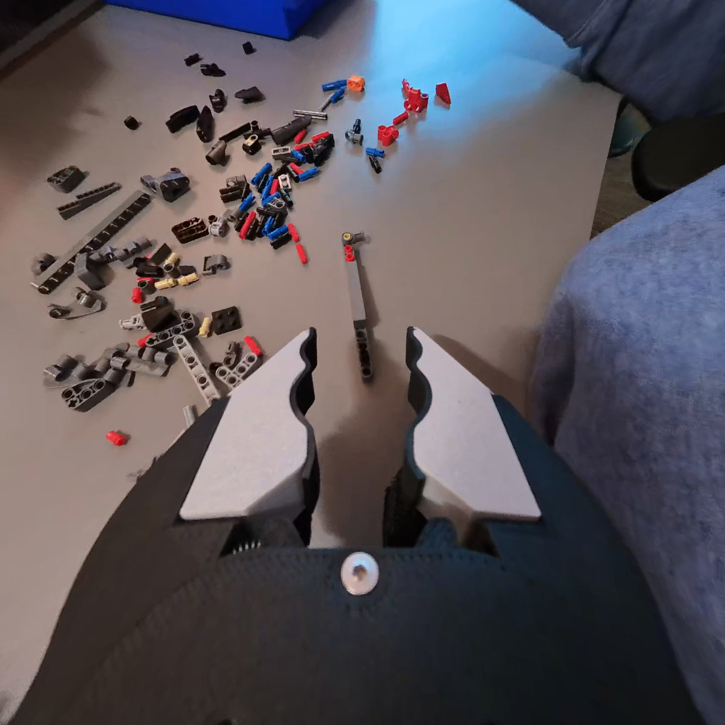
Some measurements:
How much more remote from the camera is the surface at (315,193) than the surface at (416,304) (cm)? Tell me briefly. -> 4.0 cm.
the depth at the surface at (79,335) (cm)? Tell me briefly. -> Estimated at 19.9 cm.
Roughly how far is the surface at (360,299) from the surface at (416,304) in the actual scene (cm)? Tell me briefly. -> Approximately 3.8 cm.
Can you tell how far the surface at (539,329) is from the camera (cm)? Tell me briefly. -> Approximately 18.7 cm.
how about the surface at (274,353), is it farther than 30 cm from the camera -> nope
